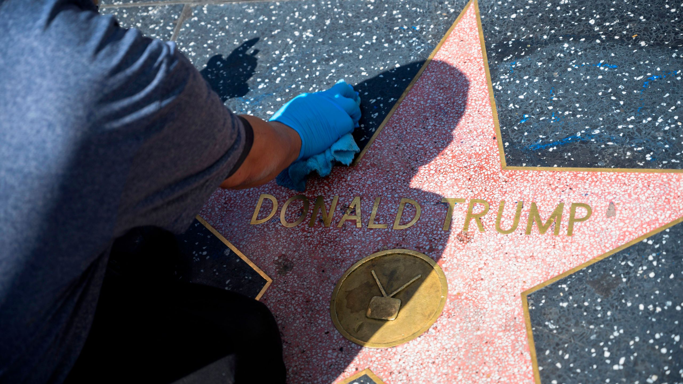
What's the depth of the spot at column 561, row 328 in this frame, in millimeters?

About 813 mm

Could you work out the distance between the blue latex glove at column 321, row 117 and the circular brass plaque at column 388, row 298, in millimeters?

About 291 mm

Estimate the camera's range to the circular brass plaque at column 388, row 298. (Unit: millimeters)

About 866 mm

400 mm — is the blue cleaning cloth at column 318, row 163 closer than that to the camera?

No

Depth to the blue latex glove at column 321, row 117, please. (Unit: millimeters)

About 991 mm

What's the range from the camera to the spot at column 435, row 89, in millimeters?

About 1065 mm

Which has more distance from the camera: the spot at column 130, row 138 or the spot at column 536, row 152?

The spot at column 536, row 152

